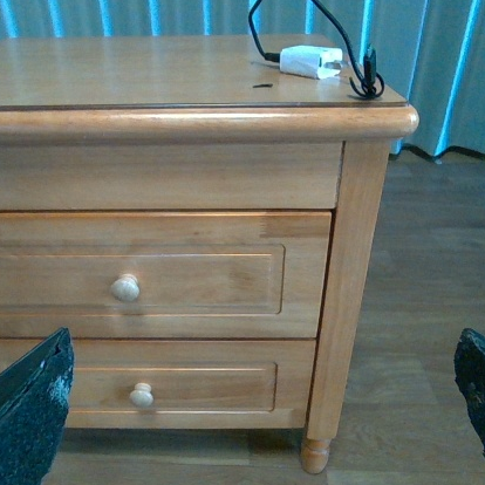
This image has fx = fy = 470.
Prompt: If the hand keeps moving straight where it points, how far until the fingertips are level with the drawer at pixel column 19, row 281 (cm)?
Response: I'd say 28.9 cm.

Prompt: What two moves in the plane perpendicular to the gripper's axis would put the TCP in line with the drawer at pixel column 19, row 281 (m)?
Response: It's 0.200 m left and 0.193 m down.

